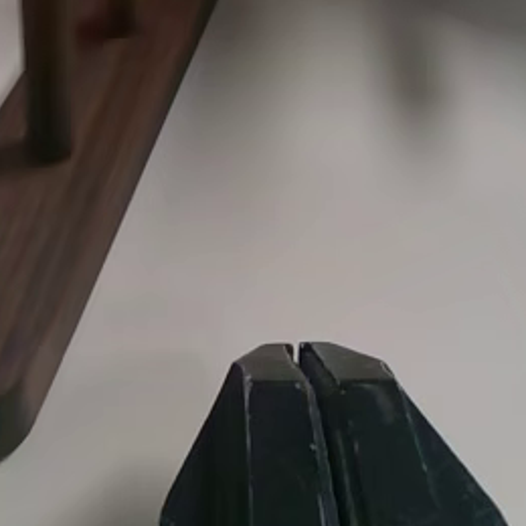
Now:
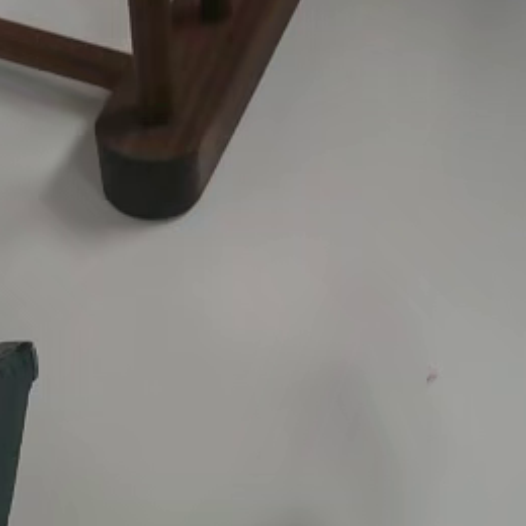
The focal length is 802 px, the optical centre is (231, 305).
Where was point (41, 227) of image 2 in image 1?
out of view
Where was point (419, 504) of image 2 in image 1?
out of view
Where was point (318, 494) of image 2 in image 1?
out of view
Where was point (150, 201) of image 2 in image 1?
out of view
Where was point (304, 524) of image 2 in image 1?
out of view
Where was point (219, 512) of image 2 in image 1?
out of view
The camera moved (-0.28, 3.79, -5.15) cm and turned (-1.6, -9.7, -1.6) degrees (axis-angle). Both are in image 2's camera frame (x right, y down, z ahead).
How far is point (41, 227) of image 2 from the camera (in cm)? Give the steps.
Same point in image 1: out of view, so can't triangulate
Depth by eye ~ 16.6 cm
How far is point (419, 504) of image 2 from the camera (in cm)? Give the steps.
Same point in image 1: out of view, so can't triangulate
Depth by eye ~ 13.4 cm
